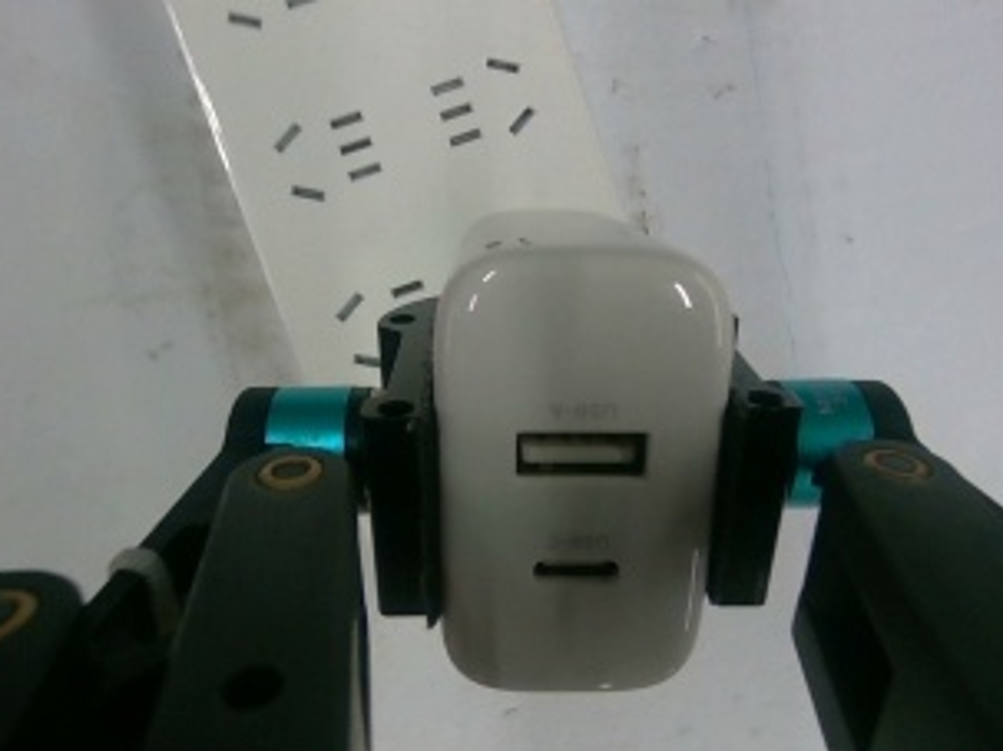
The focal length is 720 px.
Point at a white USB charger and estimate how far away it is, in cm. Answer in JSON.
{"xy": [580, 481], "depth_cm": 8.9}
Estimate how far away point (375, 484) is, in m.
0.09
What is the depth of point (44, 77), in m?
0.19
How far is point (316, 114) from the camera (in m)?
0.17
